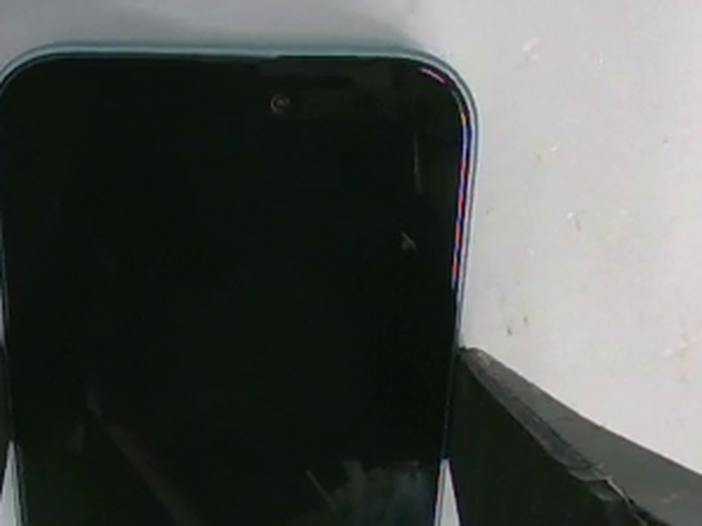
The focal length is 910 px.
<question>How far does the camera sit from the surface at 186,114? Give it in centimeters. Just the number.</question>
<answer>13.1</answer>
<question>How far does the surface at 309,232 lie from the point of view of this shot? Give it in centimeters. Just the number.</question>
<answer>13.9</answer>
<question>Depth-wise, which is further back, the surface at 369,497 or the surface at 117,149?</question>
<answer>surface at 369,497</answer>
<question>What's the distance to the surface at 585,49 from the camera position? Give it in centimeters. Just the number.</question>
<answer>14.1</answer>
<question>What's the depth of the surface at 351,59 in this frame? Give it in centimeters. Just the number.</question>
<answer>13.2</answer>
